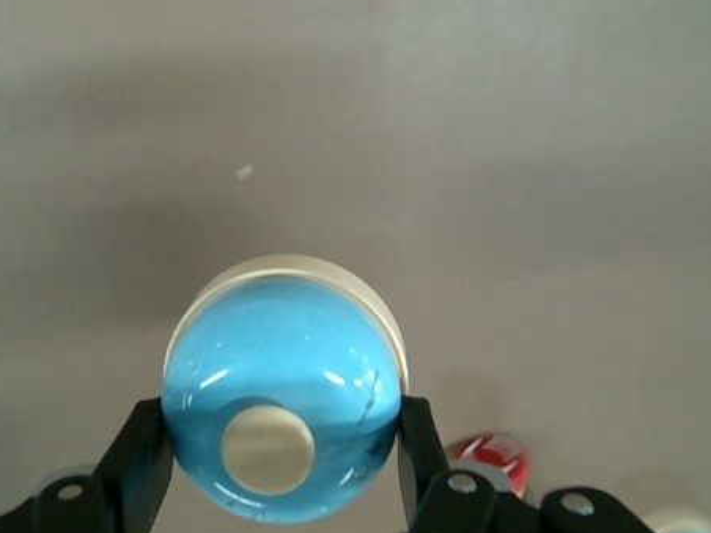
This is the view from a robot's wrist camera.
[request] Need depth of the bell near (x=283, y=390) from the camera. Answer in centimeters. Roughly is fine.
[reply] 13
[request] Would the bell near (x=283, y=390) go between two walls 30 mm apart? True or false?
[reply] False
